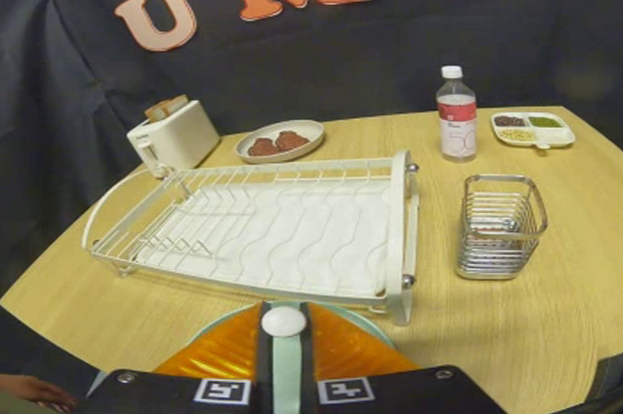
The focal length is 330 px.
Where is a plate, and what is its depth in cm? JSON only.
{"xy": [308, 128], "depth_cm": 73.6}
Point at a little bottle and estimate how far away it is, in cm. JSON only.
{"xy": [455, 98], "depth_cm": 41.3}
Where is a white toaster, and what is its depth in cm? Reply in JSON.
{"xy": [174, 140], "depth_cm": 69.4}
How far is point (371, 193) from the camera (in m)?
0.463
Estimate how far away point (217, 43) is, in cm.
84.5
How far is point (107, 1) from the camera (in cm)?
85.2
